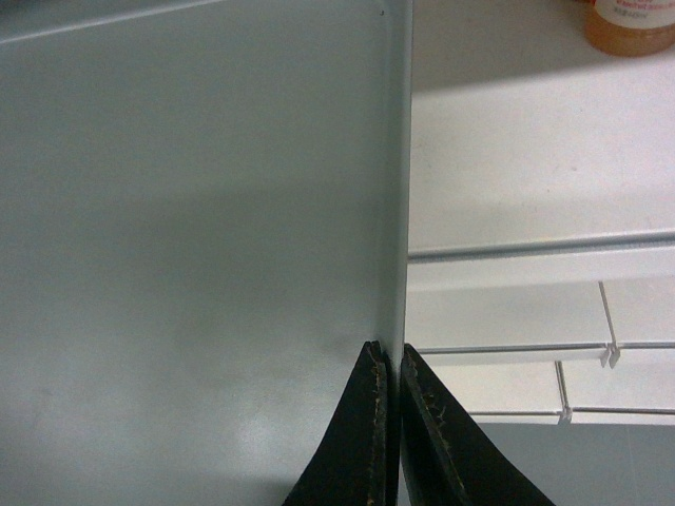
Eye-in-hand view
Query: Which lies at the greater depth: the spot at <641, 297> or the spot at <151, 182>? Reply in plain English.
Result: The spot at <641, 297> is farther.
